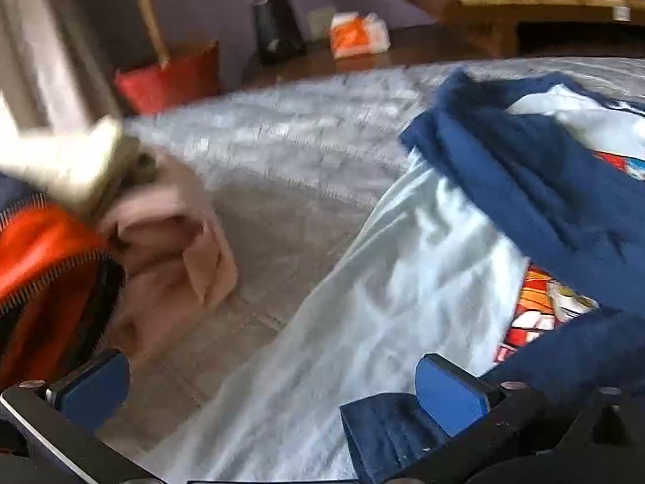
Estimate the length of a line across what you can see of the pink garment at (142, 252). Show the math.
Actual span ~ 7.0 cm
Edges: (100, 221), (216, 307)
Span in pixels = sqrt((216 - 100)**2 + (307 - 221)**2) = 144 px
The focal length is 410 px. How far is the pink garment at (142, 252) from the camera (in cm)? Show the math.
Distance from the camera = focal length * actual span / span in pixels = 410 * 7.0 / 144 = 19.9 cm
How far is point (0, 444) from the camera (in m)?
0.072
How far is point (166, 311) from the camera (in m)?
0.192
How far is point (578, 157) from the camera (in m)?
0.197
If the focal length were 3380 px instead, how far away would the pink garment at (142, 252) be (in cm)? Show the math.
Distance from the camera = focal length * actual span / span in pixels = 3380 * 7.0 / 144 = 164.3 cm
